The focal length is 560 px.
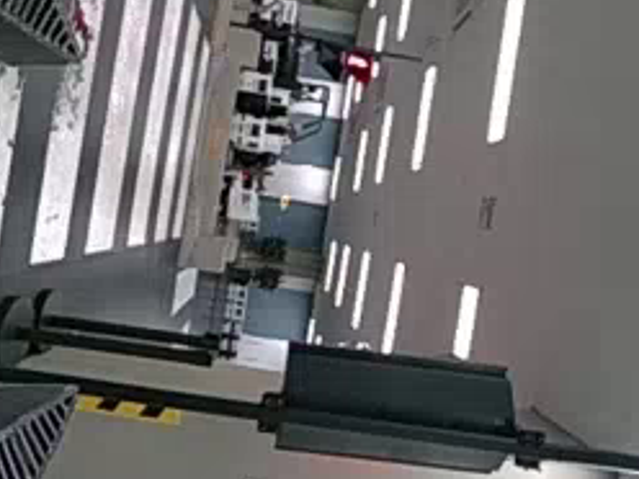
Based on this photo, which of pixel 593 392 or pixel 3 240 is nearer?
pixel 3 240

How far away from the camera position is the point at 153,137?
4.024m

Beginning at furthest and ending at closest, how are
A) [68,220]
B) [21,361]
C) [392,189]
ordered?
[392,189] → [68,220] → [21,361]

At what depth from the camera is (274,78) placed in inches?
305.55

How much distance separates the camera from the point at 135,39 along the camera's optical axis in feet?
10.630

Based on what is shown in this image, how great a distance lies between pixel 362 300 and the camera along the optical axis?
7.441 meters

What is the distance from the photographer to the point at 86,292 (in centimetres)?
309.4

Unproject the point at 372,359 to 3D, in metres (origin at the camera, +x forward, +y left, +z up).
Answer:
(1.760, -0.160, -0.372)

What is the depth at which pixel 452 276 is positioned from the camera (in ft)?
15.824

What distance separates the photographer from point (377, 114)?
8.157 metres

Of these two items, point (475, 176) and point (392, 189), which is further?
point (392, 189)

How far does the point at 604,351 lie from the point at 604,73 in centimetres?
147.1

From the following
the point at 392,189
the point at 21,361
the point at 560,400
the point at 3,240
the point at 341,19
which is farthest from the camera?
the point at 341,19

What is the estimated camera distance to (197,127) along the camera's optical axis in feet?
18.842

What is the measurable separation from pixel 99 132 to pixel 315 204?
7.277 meters

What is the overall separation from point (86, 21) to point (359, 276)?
5707 millimetres

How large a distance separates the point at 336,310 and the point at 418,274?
315.8cm

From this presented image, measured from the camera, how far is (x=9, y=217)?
6.728ft

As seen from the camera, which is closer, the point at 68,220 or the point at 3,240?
the point at 3,240

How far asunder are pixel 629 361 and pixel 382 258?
14.850 feet

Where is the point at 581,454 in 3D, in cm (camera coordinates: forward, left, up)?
(167.3, -75.1, -62.1)

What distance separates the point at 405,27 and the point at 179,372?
6140mm

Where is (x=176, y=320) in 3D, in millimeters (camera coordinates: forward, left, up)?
(6291, 1636, -923)
